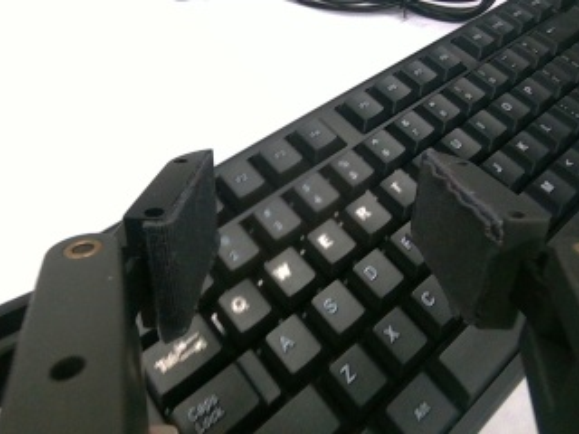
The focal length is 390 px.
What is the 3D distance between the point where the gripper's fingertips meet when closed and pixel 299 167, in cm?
5.1

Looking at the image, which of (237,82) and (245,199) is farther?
(237,82)

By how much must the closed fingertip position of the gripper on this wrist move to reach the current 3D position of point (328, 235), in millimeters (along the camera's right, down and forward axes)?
(9, 11, 33)

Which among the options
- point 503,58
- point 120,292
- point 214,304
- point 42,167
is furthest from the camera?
point 503,58

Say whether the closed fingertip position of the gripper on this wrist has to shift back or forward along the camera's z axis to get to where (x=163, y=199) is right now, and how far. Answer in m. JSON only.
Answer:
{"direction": "back", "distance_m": 0.024}

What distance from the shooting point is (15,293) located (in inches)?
5.68

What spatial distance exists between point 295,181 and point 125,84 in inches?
4.54

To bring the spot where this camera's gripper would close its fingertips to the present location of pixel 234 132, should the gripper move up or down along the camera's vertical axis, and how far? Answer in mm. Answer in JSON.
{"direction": "up", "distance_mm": 36}

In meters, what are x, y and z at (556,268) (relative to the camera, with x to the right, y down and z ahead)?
(0.048, 0.009, 0.070)

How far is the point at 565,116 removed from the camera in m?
0.18

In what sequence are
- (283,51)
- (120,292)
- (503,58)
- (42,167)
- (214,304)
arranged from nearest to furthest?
(120,292)
(214,304)
(42,167)
(503,58)
(283,51)

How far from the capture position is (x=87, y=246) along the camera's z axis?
7.6cm

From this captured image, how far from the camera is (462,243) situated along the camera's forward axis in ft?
0.29

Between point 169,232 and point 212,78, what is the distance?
155 mm

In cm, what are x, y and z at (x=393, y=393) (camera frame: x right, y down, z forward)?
(3.2, 5.4, 11.9)

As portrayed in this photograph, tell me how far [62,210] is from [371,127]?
0.447 ft

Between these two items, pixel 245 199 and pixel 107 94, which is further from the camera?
pixel 107 94

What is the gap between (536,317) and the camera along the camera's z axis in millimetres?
72

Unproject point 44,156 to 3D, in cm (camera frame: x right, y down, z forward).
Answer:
(-11.2, -2.8, 17.7)

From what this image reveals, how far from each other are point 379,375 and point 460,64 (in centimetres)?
15.5

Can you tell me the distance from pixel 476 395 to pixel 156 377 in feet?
0.32

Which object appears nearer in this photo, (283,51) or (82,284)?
(82,284)

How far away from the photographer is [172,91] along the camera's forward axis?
203mm

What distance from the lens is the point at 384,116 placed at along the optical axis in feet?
0.57

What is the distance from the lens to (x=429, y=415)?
4.50 inches

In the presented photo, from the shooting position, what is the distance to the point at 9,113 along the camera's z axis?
0.623 ft

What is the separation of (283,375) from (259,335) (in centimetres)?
1.4
